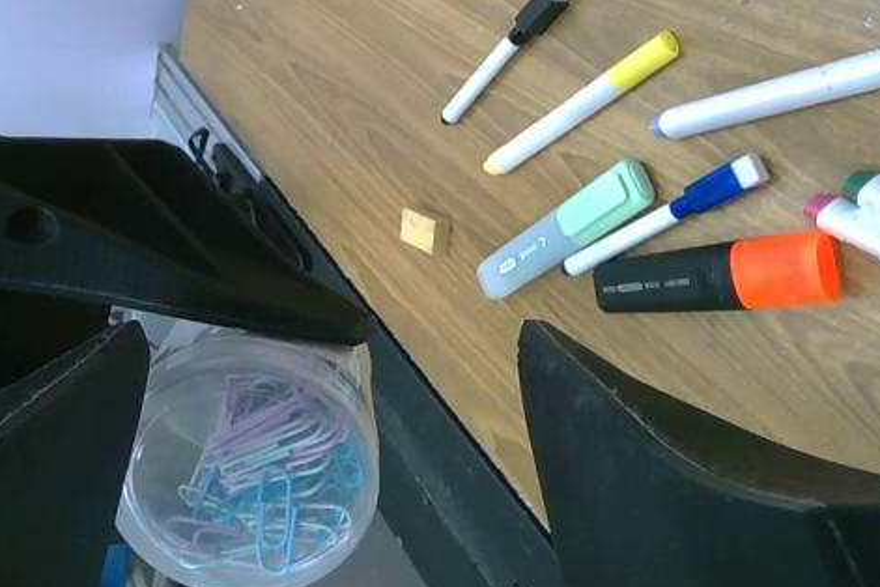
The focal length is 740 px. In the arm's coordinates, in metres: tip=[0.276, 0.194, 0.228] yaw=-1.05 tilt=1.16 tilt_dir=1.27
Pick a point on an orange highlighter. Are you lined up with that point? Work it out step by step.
Orange highlighter: pixel (780, 272)
Spot straight below the gripper: (822, 246)
Error right in the image ~ -0.013 m
Error up in the image ~ -0.010 m
Image right, in the arm's axes = (cos(yaw), sin(yaw)) = (cos(-1.05), sin(-1.05)) = (0.498, -0.867)
Image up, in the arm's axes = (-sin(yaw), cos(yaw)) = (0.867, 0.498)
Move = error right * image right + error up * image up = -0.013 * (0.498, -0.867) + (-0.010) * (0.867, 0.498) = (-0.015, 0.006) m
New position = tip + move = (0.276, 0.194) + (-0.015, 0.006) = (0.261, 0.200) m
Distance to move = sqrt((-0.015)**2 + 0.006**2) = 0.016 m
Lined up (within 0.02 m)? 0.016 < 0.02, so yes
